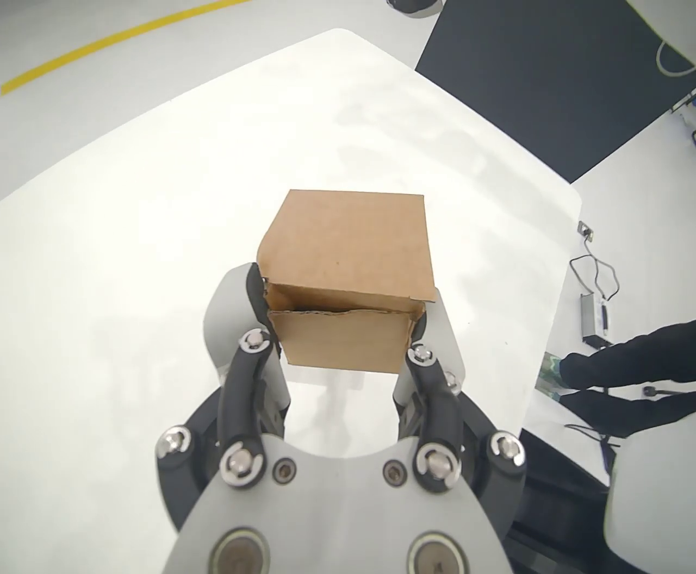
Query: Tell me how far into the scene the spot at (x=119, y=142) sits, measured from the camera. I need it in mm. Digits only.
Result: 296
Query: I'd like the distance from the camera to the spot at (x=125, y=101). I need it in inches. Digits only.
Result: 44.2
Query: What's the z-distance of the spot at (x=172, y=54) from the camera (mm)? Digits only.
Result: 1301
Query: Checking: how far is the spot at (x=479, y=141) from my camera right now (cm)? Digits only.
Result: 45.6
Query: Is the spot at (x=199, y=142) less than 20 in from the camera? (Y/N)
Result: Y.
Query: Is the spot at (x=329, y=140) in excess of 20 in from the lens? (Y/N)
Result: N.
